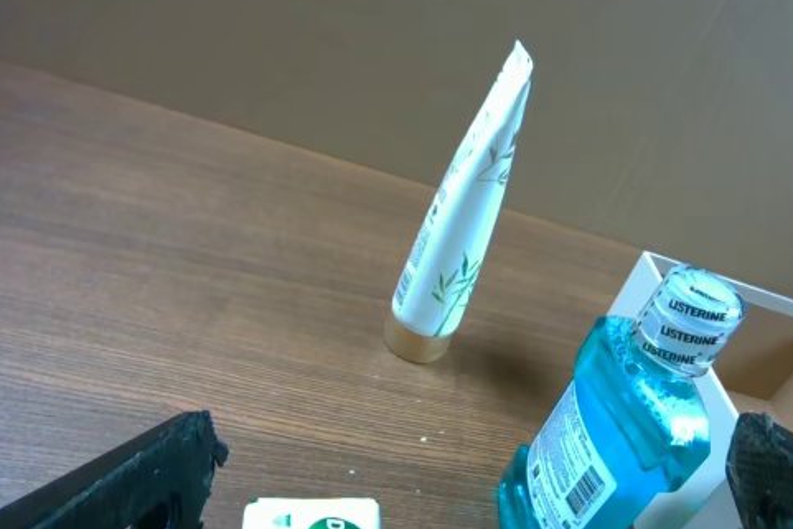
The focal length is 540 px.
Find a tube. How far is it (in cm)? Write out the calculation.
Location: (442, 267)
Opposite edges: (406, 357), (528, 54)
Size in pixels = √((528 − 406)² + (357 − 54)²) = 327 px
Physical size ≈ 20.7 cm
Depth = focal length × physical size ÷ size in pixels = 540 × 20.7 ÷ 327 = 34.2 cm
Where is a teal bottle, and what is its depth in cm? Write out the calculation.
Location: (622, 445)
Opposite edges: (569, 384), (700, 464)
Size in pixels = √((700 − 569)² + (464 − 384)²) = 153 px
Physical size ≈ 6.3 cm
Depth = focal length × physical size ÷ size in pixels = 540 × 6.3 ÷ 153 = 22.2 cm
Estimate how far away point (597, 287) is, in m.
0.555
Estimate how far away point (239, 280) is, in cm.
37.5
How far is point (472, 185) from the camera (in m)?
0.303
